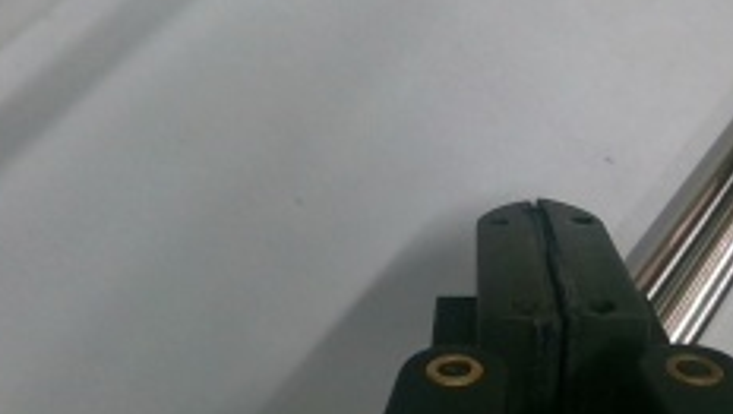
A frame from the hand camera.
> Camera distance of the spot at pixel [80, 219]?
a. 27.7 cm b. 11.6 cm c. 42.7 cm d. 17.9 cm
b
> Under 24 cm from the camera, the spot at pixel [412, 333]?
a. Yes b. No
a
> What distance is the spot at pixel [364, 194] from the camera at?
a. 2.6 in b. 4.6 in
b
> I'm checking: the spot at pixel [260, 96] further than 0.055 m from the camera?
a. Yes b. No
a
